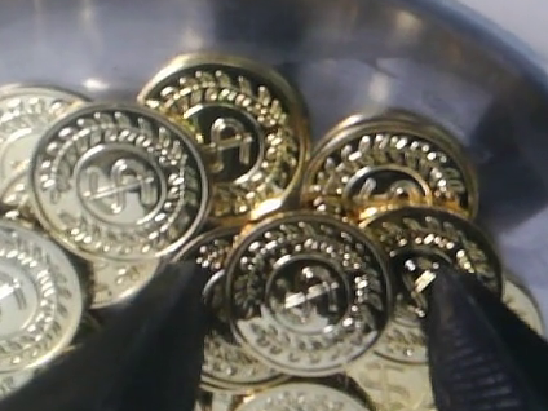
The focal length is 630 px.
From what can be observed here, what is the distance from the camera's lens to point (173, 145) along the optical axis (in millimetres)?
120

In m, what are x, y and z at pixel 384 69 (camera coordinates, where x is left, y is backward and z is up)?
(-0.020, -0.112, 0.025)

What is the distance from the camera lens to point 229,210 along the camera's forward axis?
127 millimetres

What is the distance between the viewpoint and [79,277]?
0.13 metres

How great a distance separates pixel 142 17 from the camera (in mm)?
112

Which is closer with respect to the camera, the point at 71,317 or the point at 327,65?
the point at 327,65

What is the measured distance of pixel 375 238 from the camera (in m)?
0.12

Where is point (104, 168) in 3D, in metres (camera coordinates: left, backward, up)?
(0.032, -0.123, 0.007)

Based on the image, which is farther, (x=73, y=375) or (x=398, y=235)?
(x=398, y=235)

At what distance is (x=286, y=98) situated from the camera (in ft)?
0.38

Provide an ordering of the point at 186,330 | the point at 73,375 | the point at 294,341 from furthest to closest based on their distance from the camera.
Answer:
the point at 294,341 > the point at 186,330 > the point at 73,375

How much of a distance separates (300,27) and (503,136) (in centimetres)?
4.2

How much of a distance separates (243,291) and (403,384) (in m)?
0.04

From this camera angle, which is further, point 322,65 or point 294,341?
point 294,341

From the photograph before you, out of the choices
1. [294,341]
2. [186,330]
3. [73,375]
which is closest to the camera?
[73,375]

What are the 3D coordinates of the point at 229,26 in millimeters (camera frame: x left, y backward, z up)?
(8, -111, 32)

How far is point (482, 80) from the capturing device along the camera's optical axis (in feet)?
0.36

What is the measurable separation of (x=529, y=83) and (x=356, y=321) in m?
0.06

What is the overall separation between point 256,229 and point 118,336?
0.131 ft

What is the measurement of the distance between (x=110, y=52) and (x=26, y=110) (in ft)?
0.07

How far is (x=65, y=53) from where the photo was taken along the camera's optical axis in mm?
117

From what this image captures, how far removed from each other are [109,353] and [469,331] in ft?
0.17

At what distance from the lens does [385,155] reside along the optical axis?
119mm
